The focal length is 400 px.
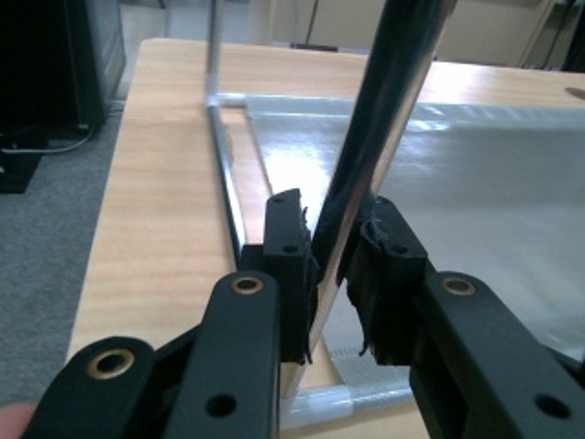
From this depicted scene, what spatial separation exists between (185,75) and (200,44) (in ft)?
0.316

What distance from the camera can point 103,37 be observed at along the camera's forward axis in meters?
1.351

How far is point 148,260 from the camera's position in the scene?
19.7 centimetres

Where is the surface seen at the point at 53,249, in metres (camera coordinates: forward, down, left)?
(1.028, 0.079, 0.627)

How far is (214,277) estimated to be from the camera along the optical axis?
196mm

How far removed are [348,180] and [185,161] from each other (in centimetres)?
20.6

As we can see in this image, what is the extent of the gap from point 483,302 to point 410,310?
0.050 feet

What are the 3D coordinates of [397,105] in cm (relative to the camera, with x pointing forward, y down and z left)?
(7.2, -2.1, -1.9)

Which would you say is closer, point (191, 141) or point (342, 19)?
point (191, 141)

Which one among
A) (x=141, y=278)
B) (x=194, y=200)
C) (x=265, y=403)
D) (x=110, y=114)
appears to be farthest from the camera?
(x=110, y=114)

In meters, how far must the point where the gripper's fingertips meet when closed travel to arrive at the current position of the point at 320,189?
0.157

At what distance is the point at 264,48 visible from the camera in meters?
0.471

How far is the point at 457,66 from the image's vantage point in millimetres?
531

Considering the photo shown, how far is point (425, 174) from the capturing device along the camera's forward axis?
0.991 ft

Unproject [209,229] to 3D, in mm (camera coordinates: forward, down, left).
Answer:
(221, 6, 46)

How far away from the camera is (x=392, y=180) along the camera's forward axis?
28.9 centimetres

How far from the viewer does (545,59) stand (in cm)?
177.2

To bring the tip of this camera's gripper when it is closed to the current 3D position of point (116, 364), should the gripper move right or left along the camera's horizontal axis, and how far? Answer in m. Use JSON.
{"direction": "left", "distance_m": 0.036}

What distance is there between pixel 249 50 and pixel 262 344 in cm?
45.6

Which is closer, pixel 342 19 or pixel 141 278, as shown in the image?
pixel 141 278

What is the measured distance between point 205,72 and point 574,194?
0.340 meters

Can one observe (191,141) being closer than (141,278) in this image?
No

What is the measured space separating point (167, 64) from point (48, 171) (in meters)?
1.098

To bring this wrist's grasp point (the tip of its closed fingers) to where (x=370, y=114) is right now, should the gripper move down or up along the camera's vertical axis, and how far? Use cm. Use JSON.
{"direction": "up", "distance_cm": 2.2}

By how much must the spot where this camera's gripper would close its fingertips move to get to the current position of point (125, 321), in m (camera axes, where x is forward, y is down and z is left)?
(0.058, 0.042, 0.080)

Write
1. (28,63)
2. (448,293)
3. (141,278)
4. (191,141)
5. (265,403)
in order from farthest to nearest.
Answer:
(28,63) > (191,141) > (141,278) > (448,293) > (265,403)

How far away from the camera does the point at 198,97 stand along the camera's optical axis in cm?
34.3
